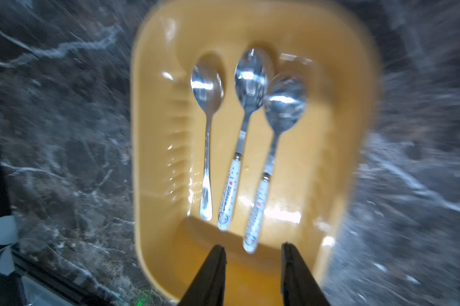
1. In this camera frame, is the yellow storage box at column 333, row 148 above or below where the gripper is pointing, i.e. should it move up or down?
Up.
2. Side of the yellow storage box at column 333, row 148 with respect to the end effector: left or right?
Right.
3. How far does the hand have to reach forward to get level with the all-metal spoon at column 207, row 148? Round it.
12 centimetres.
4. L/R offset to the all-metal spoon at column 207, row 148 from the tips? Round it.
Left 5 centimetres.
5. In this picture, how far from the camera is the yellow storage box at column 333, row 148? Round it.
16 centimetres.
